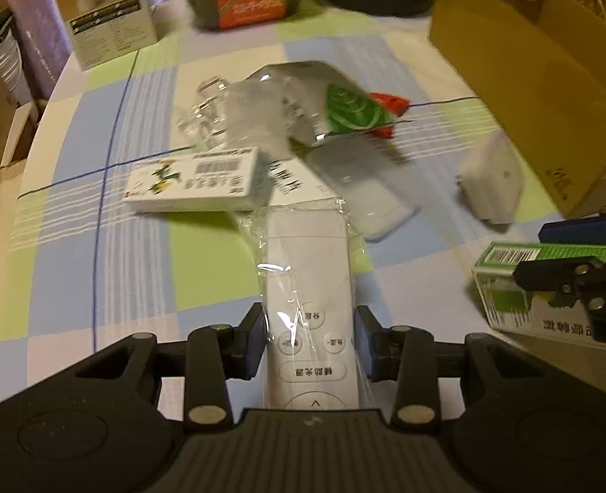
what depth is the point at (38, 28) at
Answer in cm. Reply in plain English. 99.9 cm, roughly.
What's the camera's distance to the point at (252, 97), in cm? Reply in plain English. It's 28.4 cm away.
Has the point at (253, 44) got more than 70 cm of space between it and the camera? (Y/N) N
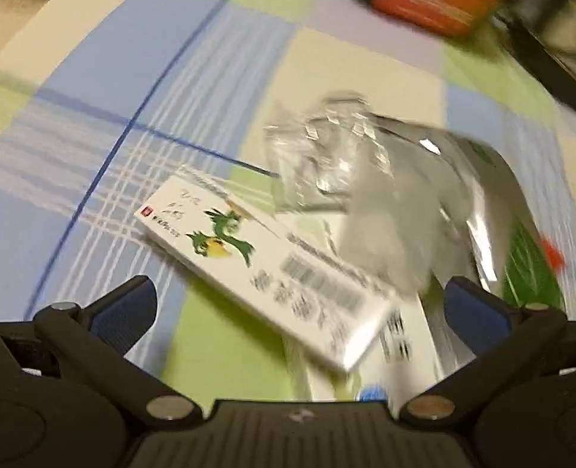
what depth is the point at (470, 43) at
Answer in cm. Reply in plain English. 44.0 cm, roughly.
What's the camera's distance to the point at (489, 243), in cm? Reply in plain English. It's 21.0 cm away.
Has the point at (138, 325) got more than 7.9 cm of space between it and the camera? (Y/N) Y
